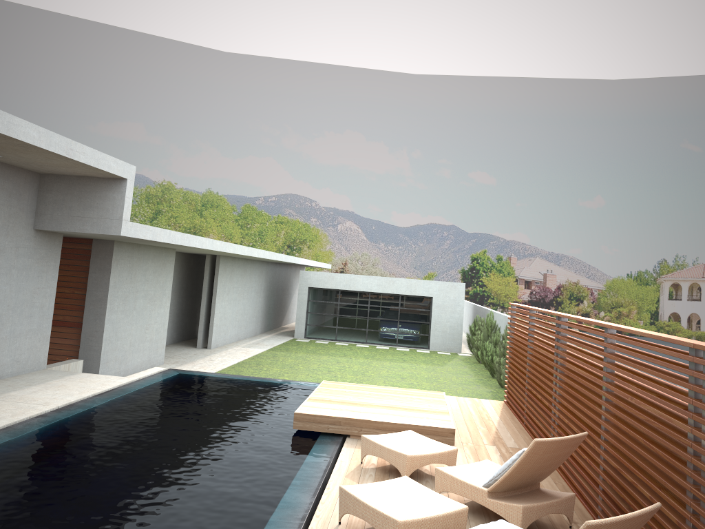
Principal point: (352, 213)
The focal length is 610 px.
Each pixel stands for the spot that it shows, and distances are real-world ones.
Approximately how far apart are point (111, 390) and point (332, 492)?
16.5 feet

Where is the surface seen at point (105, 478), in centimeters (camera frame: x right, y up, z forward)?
(-224, -241, 553)

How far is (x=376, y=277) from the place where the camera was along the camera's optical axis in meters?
24.9

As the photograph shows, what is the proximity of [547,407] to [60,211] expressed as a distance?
793cm

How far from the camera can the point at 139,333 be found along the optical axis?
1405 cm

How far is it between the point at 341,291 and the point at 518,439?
1719 cm

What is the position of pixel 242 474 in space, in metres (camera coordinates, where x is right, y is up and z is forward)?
(-1.07, -2.54, 5.93)

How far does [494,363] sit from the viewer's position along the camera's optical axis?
1778cm

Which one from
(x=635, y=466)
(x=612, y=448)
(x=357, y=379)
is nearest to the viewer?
(x=635, y=466)

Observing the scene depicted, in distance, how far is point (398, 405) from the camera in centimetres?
855

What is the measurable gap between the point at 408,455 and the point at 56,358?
954cm

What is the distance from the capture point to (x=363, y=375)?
54.2 feet

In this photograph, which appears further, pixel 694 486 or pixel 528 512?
pixel 528 512

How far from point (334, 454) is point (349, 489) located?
199 centimetres

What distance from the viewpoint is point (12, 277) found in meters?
9.46

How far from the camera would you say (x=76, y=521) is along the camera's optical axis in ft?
15.1

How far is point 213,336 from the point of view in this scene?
19.4 metres

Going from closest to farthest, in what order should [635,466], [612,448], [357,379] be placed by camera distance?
[635,466], [612,448], [357,379]

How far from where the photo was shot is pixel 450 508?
4.65 m

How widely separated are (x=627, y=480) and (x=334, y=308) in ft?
67.4

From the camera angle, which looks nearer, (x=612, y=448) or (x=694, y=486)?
(x=694, y=486)

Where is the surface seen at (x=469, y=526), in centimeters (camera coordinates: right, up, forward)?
(97, -260, 505)
